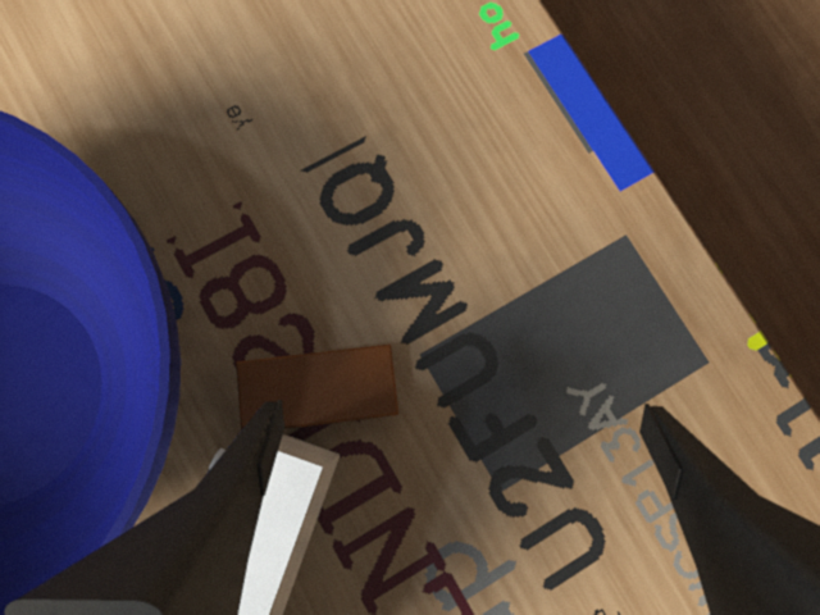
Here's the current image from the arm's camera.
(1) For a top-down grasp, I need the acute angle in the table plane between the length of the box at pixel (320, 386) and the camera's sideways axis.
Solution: About 7°
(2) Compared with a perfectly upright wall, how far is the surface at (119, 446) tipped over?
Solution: About 48°
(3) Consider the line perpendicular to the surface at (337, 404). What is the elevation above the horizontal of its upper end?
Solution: About 90°
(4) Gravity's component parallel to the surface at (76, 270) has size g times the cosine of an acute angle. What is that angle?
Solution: About 49°
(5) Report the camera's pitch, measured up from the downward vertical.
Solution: About 11°
